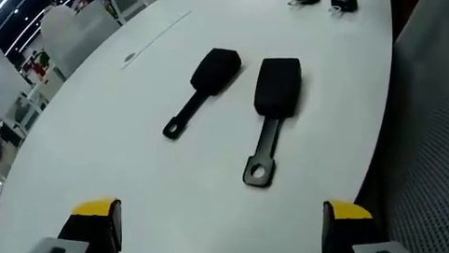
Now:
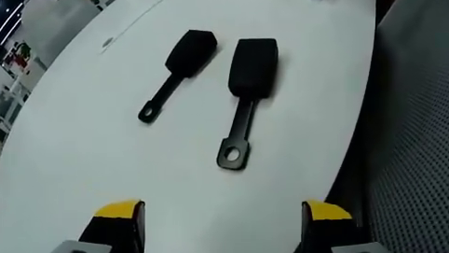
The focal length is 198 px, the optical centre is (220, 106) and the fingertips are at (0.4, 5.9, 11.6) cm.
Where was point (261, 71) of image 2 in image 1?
[286, 90]
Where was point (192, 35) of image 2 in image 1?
[216, 53]
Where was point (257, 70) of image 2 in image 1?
[282, 89]
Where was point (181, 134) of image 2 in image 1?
[206, 151]
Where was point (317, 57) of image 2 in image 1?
[338, 76]
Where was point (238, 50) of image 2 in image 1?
[262, 70]
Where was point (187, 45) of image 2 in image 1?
[212, 63]
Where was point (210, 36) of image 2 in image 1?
[234, 55]
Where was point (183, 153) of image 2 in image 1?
[209, 170]
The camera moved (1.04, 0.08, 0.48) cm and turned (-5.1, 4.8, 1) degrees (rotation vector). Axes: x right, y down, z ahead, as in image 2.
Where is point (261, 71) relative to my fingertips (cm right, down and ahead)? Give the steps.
Match in image 1: (286, 90)
Lens distortion: small
With the camera's turn undone = (286, 90) rotated by (5.1, -4.8, -1) degrees = (268, 72)
Shift in x = 268 − 261 = 7 px, too small to triangulate
Estimated depth ≈ 20.6 cm
Right of the camera = (x − centre x) × depth / focal length = (261 − 220) × 20.6 / 198 = 4.3 cm
Down from the camera = (y − centre y) × depth / focal length = (71 − 106) × 20.6 / 198 = -3.6 cm
Offset = (right, down, depth) − fingertips = (4.3, -3.6, 20.6) − (0.4, 5.9, 11.6) = (3.9, -9.5, 9.0) cm
Is that point where the fingertips would close? no
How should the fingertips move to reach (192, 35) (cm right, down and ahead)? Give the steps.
Match in image 1: (216, 53)
Lens distortion: small
With the camera's turn undone = (216, 53) rotated by (5.1, -4.8, -1) degrees = (198, 33)
Shift in x = 198 − 192 = 6 px, too small to triangulate
Estimated depth ≈ 27.8 cm
Right of the camera ≈ -4.2 cm
Down from the camera ≈ -10.6 cm
Offset = (right, down, depth) − fingertips = (-4.2, -10.6, 27.8) − (0.4, 5.9, 11.6) = (-4.6, -16.5, 16.2) cm
Is that point where the fingertips would close? no
